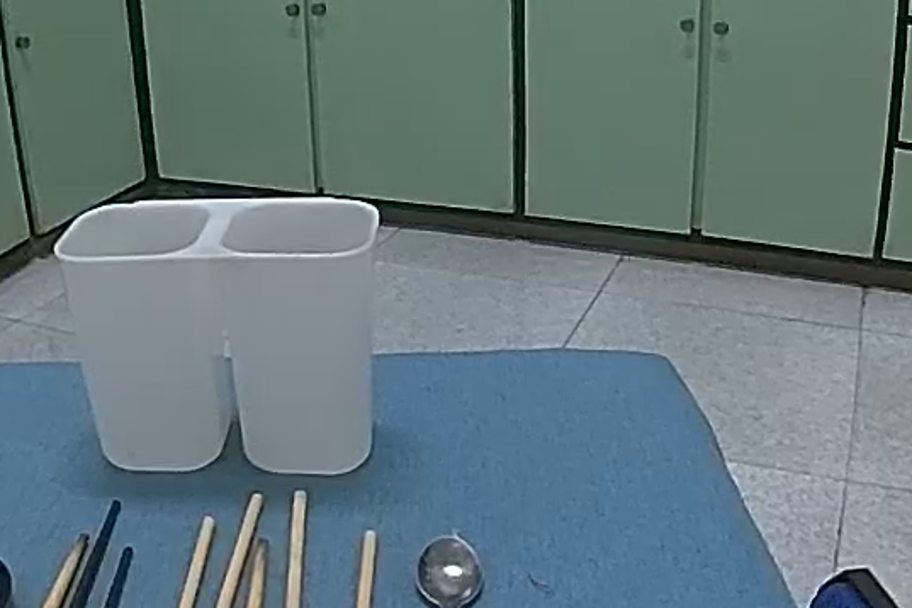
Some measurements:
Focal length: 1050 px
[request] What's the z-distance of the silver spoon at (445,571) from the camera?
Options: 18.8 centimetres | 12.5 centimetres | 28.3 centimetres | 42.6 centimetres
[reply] 42.6 centimetres
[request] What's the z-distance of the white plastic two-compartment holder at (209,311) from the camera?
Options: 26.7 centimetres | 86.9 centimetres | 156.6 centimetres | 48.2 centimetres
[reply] 48.2 centimetres
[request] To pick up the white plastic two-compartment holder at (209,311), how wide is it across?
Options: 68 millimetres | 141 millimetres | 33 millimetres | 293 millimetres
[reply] 141 millimetres
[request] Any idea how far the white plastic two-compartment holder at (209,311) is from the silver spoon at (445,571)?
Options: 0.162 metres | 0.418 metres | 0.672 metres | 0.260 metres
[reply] 0.162 metres
